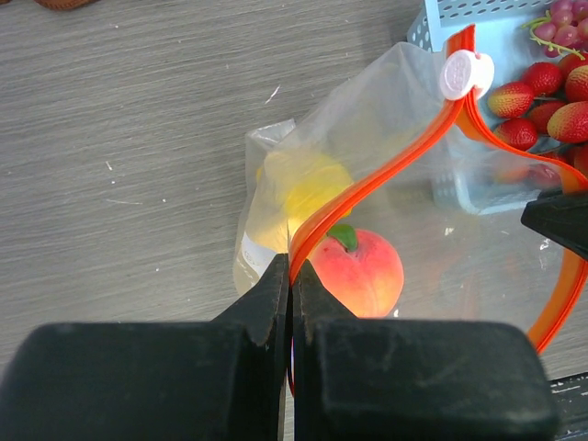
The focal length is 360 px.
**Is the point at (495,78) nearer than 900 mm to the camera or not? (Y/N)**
Y

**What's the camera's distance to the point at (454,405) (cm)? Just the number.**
3.0

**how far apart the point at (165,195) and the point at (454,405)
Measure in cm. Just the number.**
37.8

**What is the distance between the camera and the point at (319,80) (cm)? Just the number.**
38.3

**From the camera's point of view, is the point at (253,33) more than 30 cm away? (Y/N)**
Y

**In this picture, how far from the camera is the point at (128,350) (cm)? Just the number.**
3.3

